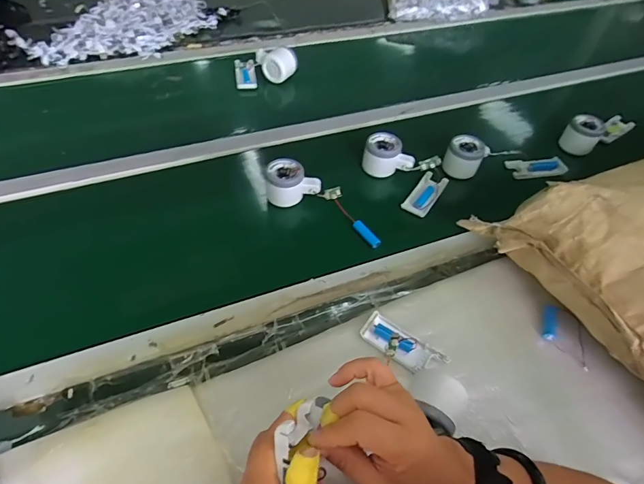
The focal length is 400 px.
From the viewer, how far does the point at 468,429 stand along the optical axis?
1.390 ft

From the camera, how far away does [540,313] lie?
51.9 centimetres

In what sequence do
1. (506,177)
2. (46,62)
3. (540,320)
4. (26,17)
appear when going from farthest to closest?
(26,17)
(46,62)
(506,177)
(540,320)

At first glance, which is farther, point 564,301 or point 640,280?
point 564,301

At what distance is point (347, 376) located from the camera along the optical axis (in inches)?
12.18

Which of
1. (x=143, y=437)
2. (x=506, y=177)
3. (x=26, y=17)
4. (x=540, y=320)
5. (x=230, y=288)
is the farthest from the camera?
(x=26, y=17)

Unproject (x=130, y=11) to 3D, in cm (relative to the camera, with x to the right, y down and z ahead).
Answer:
(-42.3, -50.3, 91.7)

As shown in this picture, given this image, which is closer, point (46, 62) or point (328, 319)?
point (328, 319)

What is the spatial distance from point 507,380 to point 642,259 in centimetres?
18.4

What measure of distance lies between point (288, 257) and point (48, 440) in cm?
39.3

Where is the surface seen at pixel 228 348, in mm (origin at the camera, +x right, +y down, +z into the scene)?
(-113, 130, 466)

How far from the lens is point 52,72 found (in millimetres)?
845

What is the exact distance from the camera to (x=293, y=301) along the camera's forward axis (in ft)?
1.680

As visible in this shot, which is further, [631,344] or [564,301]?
[564,301]

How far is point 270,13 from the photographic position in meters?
1.094

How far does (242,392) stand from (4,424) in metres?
0.241

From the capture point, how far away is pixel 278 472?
0.840 feet

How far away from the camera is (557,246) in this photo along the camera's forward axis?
17.91 inches

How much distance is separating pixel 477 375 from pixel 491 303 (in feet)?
0.315

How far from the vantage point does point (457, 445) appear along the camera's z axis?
0.314m

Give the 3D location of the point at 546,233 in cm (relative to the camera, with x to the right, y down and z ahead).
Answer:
(25.4, -0.7, 46.2)

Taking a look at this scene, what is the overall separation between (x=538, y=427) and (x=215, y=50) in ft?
3.120

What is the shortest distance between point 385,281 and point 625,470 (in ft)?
1.050
